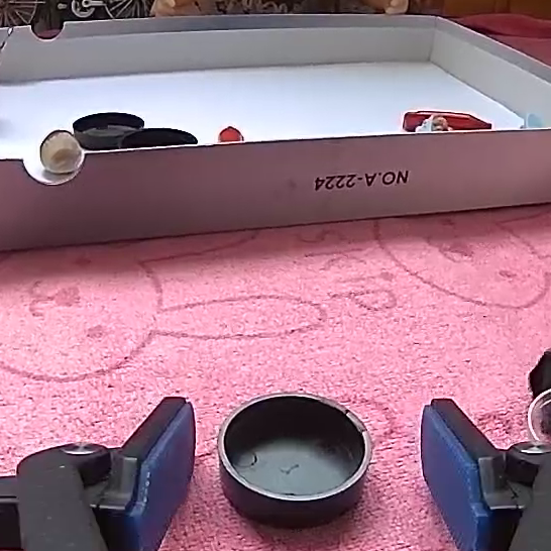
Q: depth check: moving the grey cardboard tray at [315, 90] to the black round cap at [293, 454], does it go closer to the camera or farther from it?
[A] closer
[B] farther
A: [A] closer
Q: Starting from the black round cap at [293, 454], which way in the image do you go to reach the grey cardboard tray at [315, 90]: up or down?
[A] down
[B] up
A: [B] up
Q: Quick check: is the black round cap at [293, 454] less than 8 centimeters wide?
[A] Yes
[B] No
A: [A] Yes
